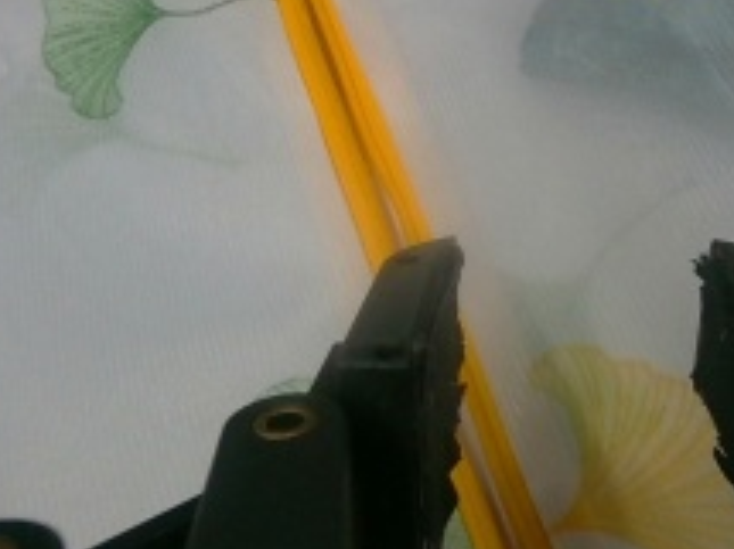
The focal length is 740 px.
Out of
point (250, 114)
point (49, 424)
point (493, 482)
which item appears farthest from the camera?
point (250, 114)

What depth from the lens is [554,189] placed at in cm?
15.2

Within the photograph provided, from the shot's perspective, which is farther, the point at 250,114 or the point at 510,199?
the point at 250,114

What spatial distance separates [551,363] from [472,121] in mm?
59

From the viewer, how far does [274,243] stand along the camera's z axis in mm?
160

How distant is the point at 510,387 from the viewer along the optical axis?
13.6cm

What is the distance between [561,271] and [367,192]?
0.147 feet

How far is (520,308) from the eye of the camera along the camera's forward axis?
0.142 meters

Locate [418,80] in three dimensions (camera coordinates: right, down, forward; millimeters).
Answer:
(12, -45, 172)

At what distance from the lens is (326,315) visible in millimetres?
150

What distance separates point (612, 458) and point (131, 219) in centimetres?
11.1

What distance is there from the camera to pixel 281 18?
7.44 inches

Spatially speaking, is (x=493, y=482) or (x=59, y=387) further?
(x=59, y=387)

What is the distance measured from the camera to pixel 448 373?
0.298 feet

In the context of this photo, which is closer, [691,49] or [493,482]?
[493,482]

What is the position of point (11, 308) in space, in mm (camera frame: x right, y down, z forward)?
(-70, 7, 166)

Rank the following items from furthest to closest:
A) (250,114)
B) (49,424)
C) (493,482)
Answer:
(250,114) → (49,424) → (493,482)

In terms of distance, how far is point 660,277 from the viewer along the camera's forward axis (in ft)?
0.455

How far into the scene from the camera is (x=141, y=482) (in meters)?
0.143

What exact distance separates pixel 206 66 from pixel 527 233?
8.9cm

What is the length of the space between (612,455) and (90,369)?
101mm

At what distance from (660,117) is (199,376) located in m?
0.110

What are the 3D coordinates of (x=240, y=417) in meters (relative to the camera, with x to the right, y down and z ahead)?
(-0.011, 0.014, 0.074)
